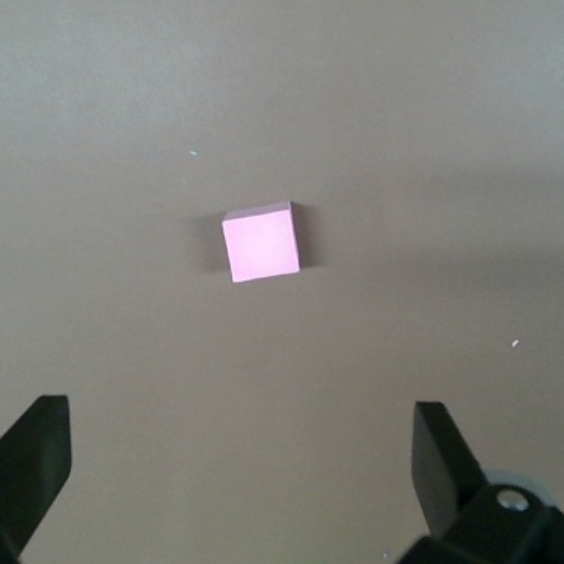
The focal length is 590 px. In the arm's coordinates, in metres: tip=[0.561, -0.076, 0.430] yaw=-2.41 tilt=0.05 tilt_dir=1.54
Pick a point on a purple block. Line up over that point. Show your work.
Purple block: at (260, 234)
Spot straight below the gripper: (282, 226)
Error right in the picture ≈ -0.021 m
Error up in the picture ≈ -0.008 m
Picture right, in the arm's axes = (cos(yaw), sin(yaw)) = (cos(-2.41), sin(-2.41)) = (-0.744, -0.668)
Picture up, in the arm's axes = (-sin(yaw), cos(yaw)) = (0.668, -0.744)
Move = error right × picture right + error up × picture up = -0.021 × (-0.744, -0.668) + (-0.008) × (0.668, -0.744) = (0.010, 0.020) m
Target = tip + move = (0.561, -0.076) + (0.010, 0.020) = (0.571, -0.056) m
Length of the move = √(0.010² + 0.020²) = 0.022 m
Lined up already (within 0.02 m)? 0.022 ≥ 0.02, so no
